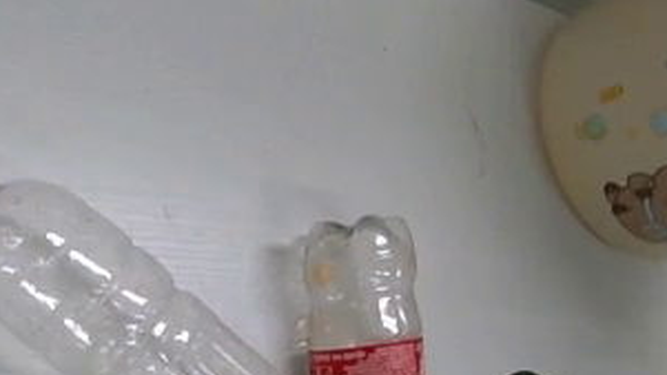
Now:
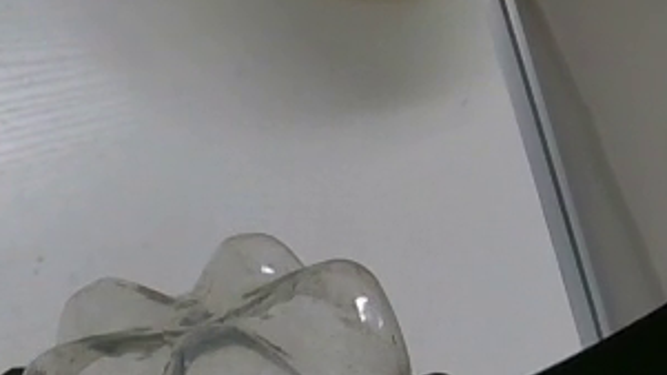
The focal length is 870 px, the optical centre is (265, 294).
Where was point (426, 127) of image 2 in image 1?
[647, 365]
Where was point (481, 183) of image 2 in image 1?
out of view
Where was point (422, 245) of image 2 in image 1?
out of view
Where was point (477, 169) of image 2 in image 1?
out of view
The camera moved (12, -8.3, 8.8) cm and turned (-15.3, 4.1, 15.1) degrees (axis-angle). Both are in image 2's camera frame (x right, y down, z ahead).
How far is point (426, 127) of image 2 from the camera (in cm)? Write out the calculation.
Same point in image 1: (647, 365)
Lens distortion: small
With the camera's turn undone = (647, 365) rotated by (15.3, -4.1, -15.1) degrees = (560, 40)
Disparity in x = 560 - 426 = 134 px
Pixels from centre = 560 - 265 = 295 px
Depth = (focal length × move right - pixels from centre × move ahead) / disparity = (870 × 12 - 295 × 8.8) / 134 = (10440 - 2596) / 134 = 7844 / 134 = 58.5 cm
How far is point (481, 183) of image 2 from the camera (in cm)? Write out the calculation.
Same point in image 1: out of view, so can't triangulate
Depth ≈ 60.0 cm
